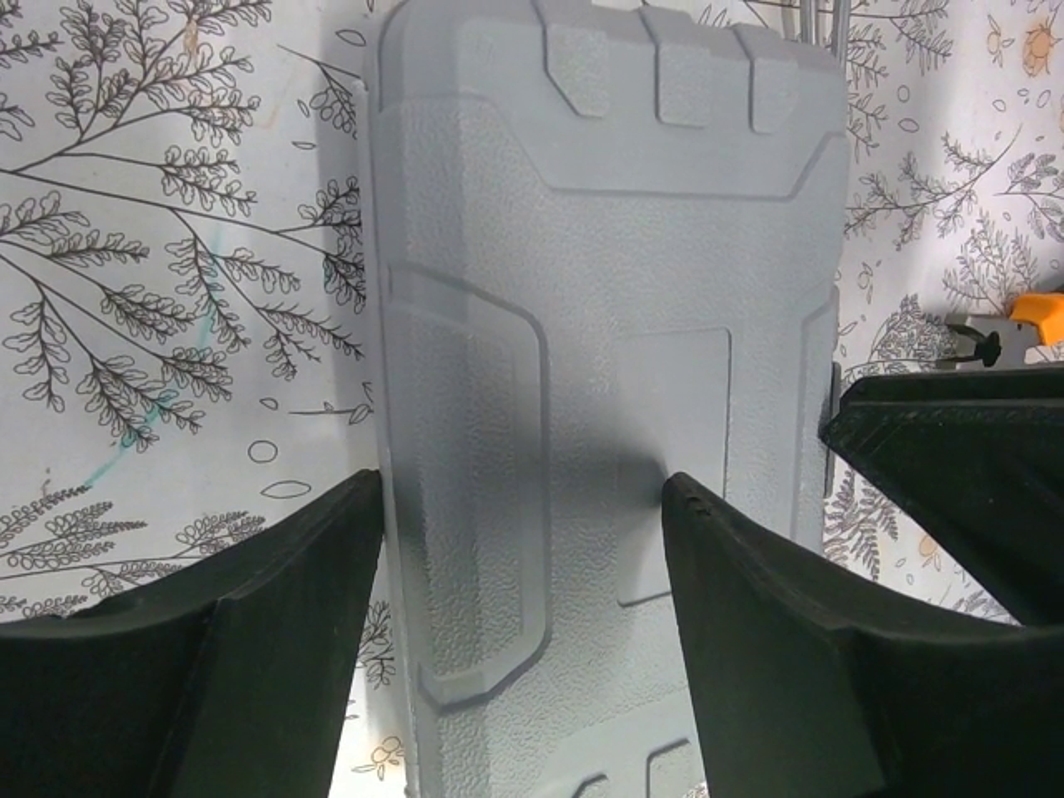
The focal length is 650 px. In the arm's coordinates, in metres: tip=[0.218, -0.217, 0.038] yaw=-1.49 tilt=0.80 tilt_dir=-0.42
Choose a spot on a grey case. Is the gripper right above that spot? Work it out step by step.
Grey case: at (604, 203)
Spot straight below the gripper: (519, 488)
Offset right in the picture ~ 0.012 m
Offset up in the picture ~ 0.062 m
Picture right, in the arm's axes = (cos(yaw), sin(yaw)) = (cos(-1.49), sin(-1.49)) = (0.081, -0.997)
Picture up, in the arm's axes = (-sin(yaw), cos(yaw)) = (0.997, 0.081)
Move = offset right * picture right + offset up * picture up = 0.012 * (0.081, -0.997) + 0.062 * (0.997, 0.081) = (0.063, -0.007) m
Target = tip + move = (0.218, -0.217) + (0.063, -0.007) = (0.281, -0.224) m
Distance to move = sqrt(0.063**2 + (-0.007)**2) = 0.063 m
Lined up (within 0.02 m)? 0.063 >= 0.02, so no
